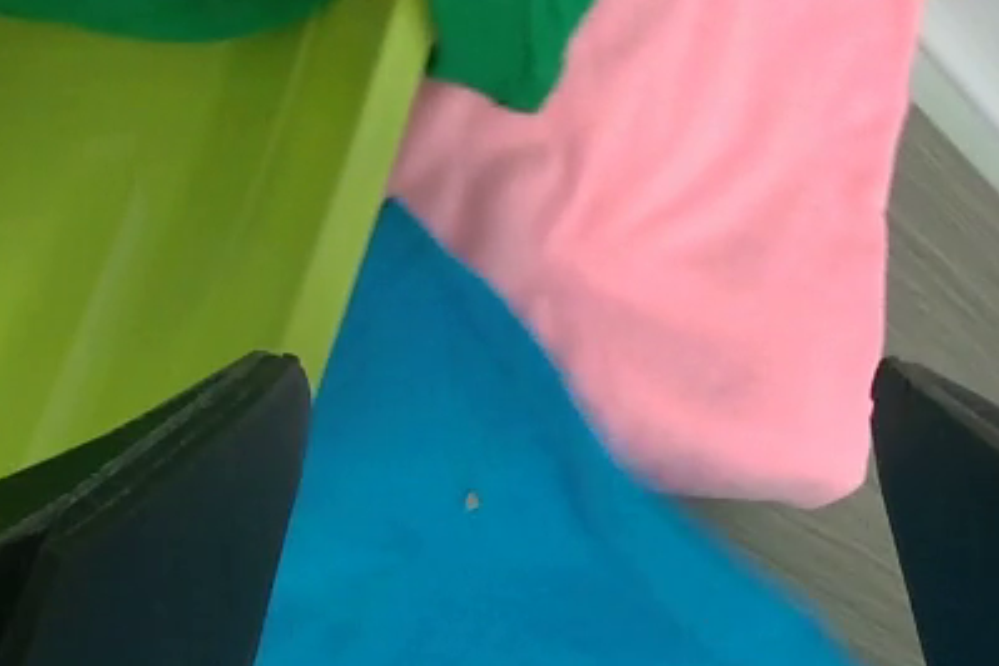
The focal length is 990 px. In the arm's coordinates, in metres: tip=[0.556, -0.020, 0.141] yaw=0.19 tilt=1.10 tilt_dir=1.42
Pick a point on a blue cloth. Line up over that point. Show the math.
Blue cloth: pixel (517, 664)
Going straight down, the gripper lands at: (356, 381)
Error right in the picture: about 0.056 m
Error up in the picture: about -0.077 m
Picture right, in the arm's axes = (cos(yaw), sin(yaw)) = (cos(0.19), sin(0.19)) = (0.982, 0.189)
Picture up, in the arm's axes = (-sin(yaw), cos(yaw)) = (-0.189, 0.982)
Move = error right * picture right + error up * picture up = 0.056 * (0.982, 0.189) + (-0.077) * (-0.189, 0.982) = (0.070, -0.065) m
Goal = tip + move = (0.556, -0.020) + (0.070, -0.065) = (0.626, -0.085) m
Length of the move = sqrt(0.070^2 + (-0.065)^2) = 0.096 m
Lined up before the move (within 0.02 m)? 0.096 >= 0.02, so no
